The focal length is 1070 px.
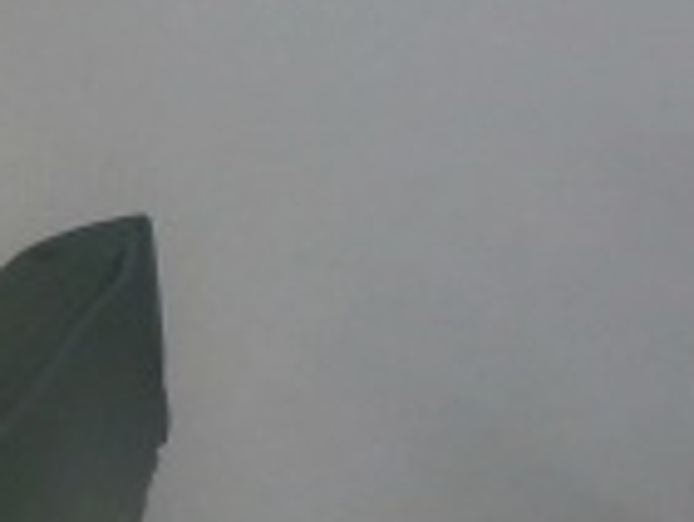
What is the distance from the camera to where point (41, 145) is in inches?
9.00

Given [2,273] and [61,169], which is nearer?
[2,273]

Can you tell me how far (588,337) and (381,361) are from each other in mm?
34

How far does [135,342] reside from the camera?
0.307 ft

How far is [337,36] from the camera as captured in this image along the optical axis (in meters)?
0.233

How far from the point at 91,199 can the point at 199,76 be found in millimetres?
38

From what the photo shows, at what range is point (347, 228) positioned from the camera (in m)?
0.199

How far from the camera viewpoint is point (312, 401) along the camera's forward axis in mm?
177

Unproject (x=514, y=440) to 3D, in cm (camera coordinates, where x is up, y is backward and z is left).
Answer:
(-2.8, -16.6, -2.6)

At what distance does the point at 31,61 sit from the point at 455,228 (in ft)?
0.365

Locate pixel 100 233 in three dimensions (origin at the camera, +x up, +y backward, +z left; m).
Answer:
(0.002, -0.097, 0.021)

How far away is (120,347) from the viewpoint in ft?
0.296

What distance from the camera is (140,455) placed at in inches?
3.76

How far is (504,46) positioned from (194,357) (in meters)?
0.092

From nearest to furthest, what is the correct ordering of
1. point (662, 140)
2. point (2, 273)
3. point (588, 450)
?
1. point (2, 273)
2. point (588, 450)
3. point (662, 140)

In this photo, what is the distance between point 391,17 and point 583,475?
0.117 meters

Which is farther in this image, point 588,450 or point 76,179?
point 76,179

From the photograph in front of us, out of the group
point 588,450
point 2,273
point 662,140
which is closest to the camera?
point 2,273

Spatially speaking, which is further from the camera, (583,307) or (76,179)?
(76,179)

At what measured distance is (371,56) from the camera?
0.227 m

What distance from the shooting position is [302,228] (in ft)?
0.658

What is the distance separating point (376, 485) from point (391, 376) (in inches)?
0.76

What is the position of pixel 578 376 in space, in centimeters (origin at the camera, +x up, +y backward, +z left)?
(-1.9, -17.0, -3.7)
